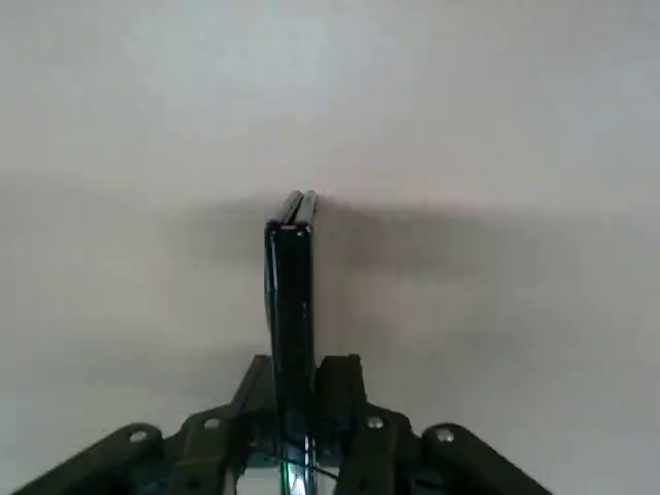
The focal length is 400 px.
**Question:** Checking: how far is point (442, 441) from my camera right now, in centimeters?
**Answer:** About 9.6 centimeters from the camera.

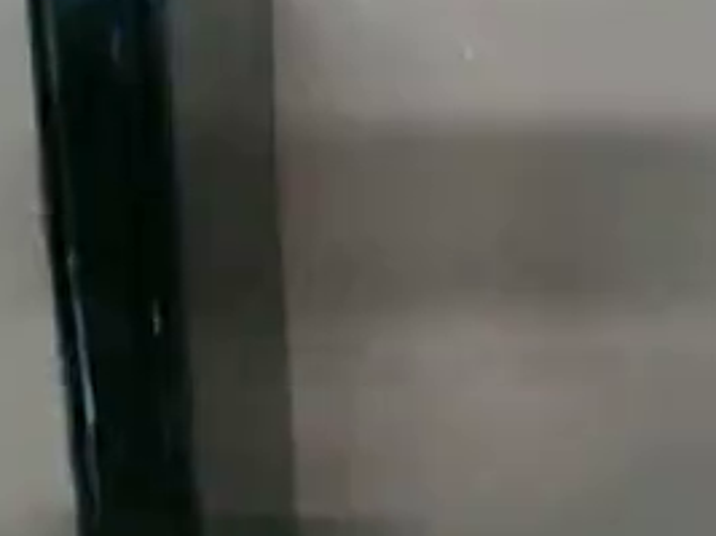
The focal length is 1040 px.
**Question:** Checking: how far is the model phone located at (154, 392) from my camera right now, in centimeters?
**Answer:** About 10.4 centimeters from the camera.

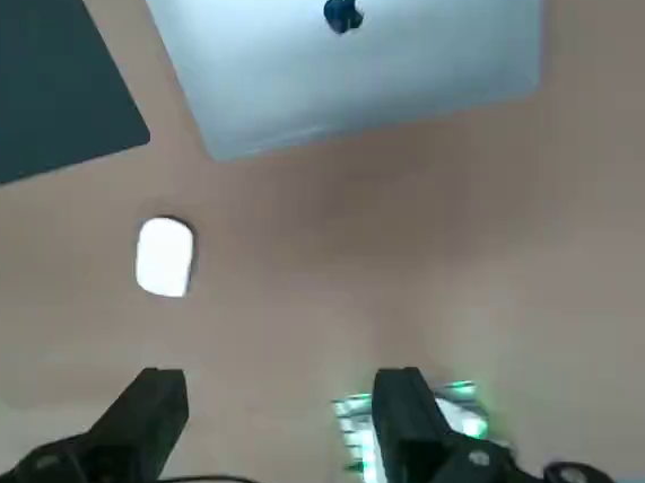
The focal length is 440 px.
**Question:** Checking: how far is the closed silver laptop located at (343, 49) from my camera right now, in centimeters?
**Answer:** About 36.3 centimeters from the camera.

